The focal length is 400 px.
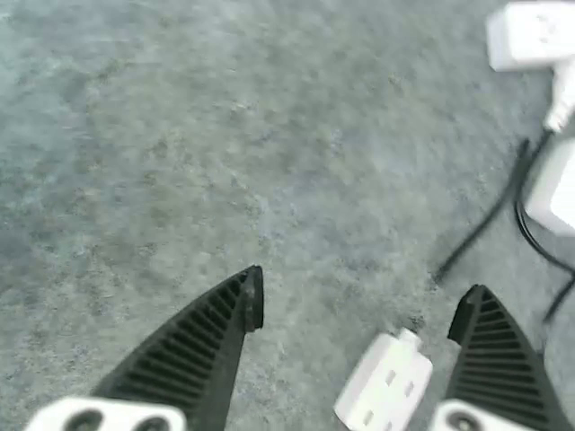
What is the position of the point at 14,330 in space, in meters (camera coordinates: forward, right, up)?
(0.185, -0.129, -0.053)

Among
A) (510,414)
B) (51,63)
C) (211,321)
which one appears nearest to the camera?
(510,414)

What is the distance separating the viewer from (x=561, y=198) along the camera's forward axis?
0.709ft

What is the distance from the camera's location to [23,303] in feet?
0.609

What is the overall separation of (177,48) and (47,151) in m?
0.077

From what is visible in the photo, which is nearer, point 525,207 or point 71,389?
point 71,389

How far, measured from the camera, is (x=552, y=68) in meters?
0.240

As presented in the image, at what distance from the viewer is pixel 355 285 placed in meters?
0.216

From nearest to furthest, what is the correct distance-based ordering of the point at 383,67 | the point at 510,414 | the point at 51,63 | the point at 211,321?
the point at 510,414 < the point at 211,321 < the point at 51,63 < the point at 383,67

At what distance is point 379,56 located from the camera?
21.8 cm

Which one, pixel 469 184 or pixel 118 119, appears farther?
pixel 469 184

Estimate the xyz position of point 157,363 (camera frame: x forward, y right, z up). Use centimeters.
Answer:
(8.7, -3.0, -3.2)

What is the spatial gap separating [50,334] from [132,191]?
76 millimetres

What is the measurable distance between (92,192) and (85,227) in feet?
0.055

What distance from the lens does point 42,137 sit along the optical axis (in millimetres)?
186

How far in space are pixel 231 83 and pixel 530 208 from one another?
178 millimetres

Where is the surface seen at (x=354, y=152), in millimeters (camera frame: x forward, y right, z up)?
(215, 31, 34)

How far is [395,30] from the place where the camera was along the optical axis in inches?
8.66

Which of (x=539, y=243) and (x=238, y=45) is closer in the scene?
(x=238, y=45)

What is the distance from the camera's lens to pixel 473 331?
0.339 ft

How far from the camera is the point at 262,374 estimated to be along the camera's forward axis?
20.7 cm

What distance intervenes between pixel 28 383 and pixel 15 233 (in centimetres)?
7.0

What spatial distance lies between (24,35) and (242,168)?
11.5 centimetres
